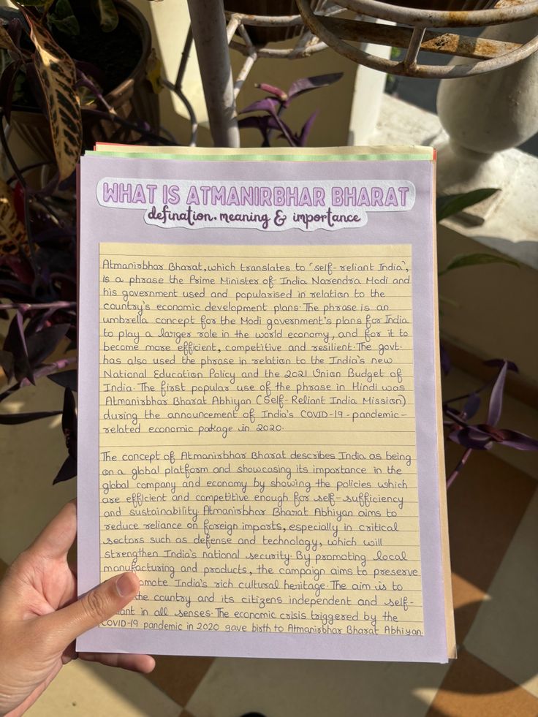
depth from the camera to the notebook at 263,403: About 45.4 cm.
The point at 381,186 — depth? About 44.2 cm.
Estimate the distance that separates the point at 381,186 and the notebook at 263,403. About 14.2 cm.
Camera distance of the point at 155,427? About 45.6 cm.
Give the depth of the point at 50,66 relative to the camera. About 41.8 cm.
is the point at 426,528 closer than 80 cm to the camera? Yes.
